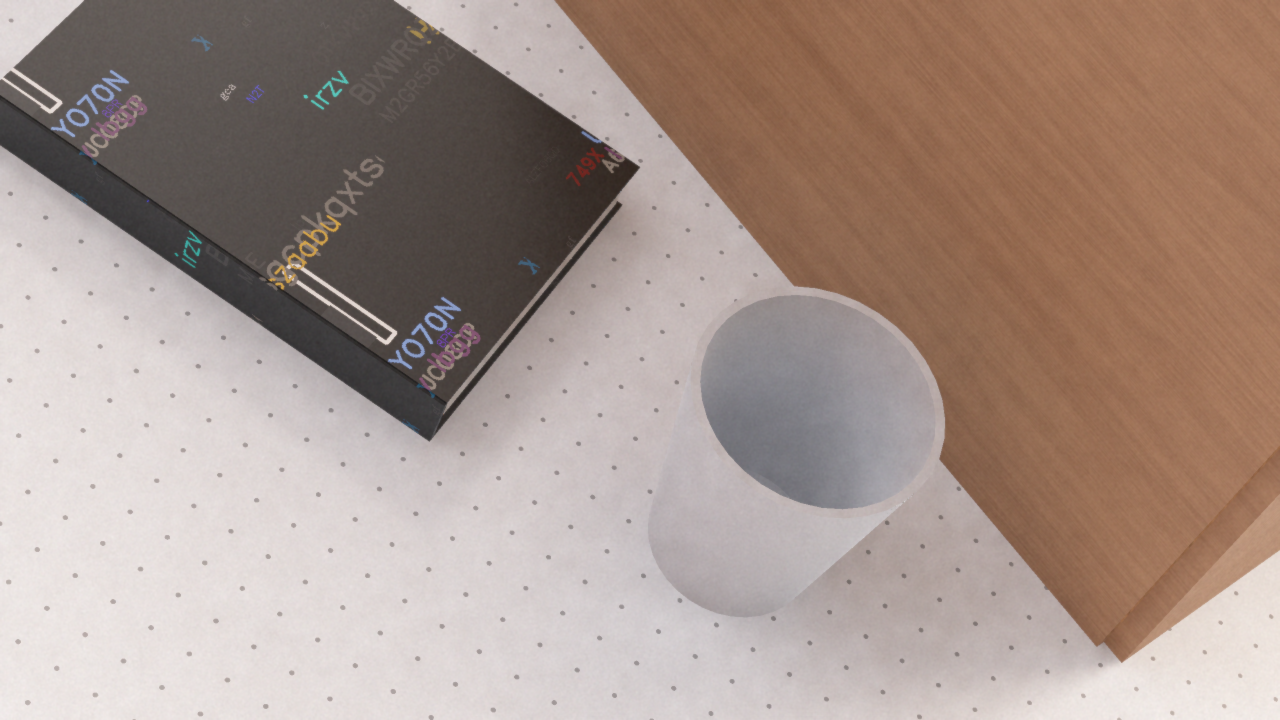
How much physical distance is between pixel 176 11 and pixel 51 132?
6.5 cm

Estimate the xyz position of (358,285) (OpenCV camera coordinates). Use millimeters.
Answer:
(-89, -23, 924)

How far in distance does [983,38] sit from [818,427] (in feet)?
0.45

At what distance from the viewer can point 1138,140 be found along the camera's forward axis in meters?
0.84

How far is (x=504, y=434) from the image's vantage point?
93.8cm

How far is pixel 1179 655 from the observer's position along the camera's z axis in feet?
3.16

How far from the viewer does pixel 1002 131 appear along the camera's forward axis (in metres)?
0.88

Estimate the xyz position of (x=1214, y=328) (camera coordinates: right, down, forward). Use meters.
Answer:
(0.166, -0.009, 0.847)

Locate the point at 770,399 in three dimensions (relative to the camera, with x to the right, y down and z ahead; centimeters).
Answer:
(4.1, 1.2, 92.5)

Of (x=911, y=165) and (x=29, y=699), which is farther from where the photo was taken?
(x=911, y=165)

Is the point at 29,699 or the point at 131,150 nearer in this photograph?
the point at 29,699

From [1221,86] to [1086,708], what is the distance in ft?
0.77

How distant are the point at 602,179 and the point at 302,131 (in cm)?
10.0

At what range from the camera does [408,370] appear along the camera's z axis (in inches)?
35.95

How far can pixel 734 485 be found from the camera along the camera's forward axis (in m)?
0.85

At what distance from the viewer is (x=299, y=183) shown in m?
0.94

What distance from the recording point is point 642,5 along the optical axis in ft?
3.27

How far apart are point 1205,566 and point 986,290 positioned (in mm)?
109

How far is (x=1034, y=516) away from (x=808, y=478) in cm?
7.6

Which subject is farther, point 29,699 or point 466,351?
point 466,351

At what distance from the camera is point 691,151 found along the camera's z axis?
1.01 meters
